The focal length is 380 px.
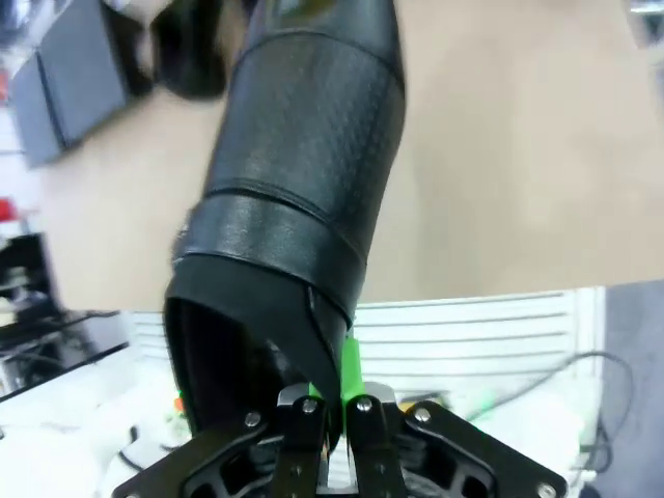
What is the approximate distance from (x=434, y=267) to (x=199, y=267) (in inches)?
13.16

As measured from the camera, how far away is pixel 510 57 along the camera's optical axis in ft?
1.037

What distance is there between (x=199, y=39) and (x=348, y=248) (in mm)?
413

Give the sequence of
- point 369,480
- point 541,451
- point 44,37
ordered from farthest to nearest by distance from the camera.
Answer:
1. point 44,37
2. point 541,451
3. point 369,480

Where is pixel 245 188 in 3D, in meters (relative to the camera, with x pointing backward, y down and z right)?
(-0.108, -0.020, -0.025)

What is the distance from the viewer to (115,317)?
2.178 metres

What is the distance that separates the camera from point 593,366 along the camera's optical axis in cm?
45.5

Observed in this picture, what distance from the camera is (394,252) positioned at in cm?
41.5

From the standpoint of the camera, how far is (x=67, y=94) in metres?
0.501

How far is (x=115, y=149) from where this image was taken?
0.578 metres

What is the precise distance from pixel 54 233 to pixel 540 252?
0.971 m

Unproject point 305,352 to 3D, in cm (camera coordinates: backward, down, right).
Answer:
(-10.3, 2.7, -0.7)

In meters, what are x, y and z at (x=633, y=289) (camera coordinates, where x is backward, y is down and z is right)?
(-1.003, 0.114, 1.052)

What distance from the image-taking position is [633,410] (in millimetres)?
1039

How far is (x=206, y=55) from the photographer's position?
1.327ft

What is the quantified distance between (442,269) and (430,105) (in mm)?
176

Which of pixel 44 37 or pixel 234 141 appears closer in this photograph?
pixel 234 141

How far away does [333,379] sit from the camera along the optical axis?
0.348 feet

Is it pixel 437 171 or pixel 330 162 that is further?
pixel 437 171

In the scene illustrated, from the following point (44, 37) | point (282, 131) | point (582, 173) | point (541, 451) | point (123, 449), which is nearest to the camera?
point (282, 131)

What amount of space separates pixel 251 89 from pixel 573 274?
364mm

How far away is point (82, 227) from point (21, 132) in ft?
0.938

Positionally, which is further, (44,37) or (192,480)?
(44,37)
